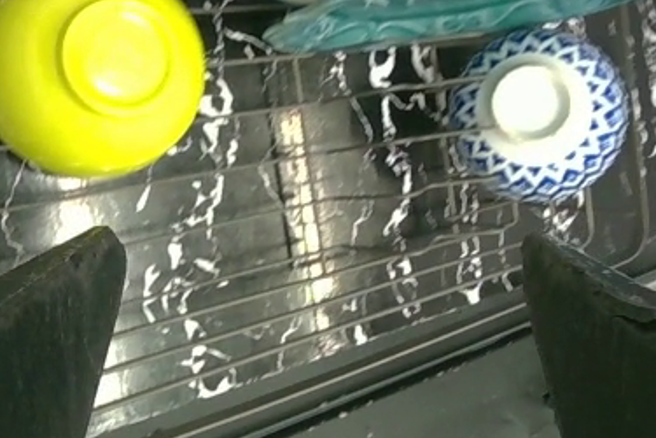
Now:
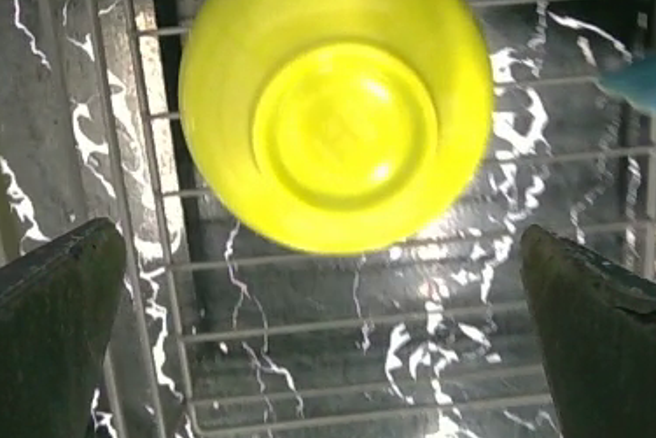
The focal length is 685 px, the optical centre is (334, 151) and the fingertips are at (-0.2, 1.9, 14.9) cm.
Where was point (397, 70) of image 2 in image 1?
[151, 15]
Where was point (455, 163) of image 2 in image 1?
[190, 85]
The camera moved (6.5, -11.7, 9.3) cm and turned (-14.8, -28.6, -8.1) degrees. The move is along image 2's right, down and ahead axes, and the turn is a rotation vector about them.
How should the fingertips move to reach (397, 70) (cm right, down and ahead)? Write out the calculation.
Same point in image 1: (151, 15)
Lens distortion: small
With the camera's turn undone = (151, 15) rotated by (14.8, 28.6, 8.1) degrees = (538, -189)
Shift in y = -189 - 70 = -259 px
Pixels from centre = -189 - 151 = -340 px
Depth = (focal length * move down - pixels from centre * move ahead) / shift = (685 * (-11.7) - (-340) * 9.3) / (-259) = (-8014.5 - (-3162)) / (-259) = -4852.5 / (-259) = 18.7 cm
Right of the camera = (x - centre x) * depth / focal length = (397 - 334) * 18.7 / 685 = 1.7 cm
Down from the camera = (y - centre y) * depth / focal length = (70 - 151) * 18.7 / 685 = -2.2 cm
From the fingertips = (right, down, depth) - fingertips = (1.7, -2.2, 18.7) - (-0.2, 1.9, 14.9) = (1.9, -4.1, 3.8) cm
Is that point where the fingertips would close? no
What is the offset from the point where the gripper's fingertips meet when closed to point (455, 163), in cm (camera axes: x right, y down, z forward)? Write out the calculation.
Same point in image 1: (190, 85)
Lens distortion: small
With the camera's turn undone = (190, 85) rotated by (14.8, 28.6, 8.1) degrees = (569, -106)
Shift in y = -106 - 163 = -269 px
Pixels from centre = -106 - 151 = -257 px
Depth = (focal length * move down - pixels from centre * move ahead) / shift = (685 * (-11.7) - (-257) * 9.3) / (-269) = (-8014.5 - (-2390.1)) / (-269) = -5624.4 / (-269) = 20.9 cm
Right of the camera = (x - centre x) * depth / focal length = (455 - 334) * 20.9 / 685 = 3.7 cm
Down from the camera = (y - centre y) * depth / focal length = (163 - 151) * 20.9 / 685 = 0.4 cm
From the fingertips = (right, down, depth) - fingertips = (3.7, 0.4, 20.9) - (-0.2, 1.9, 14.9) = (3.9, -1.5, 6.0) cm
Is that point where the fingertips would close? no
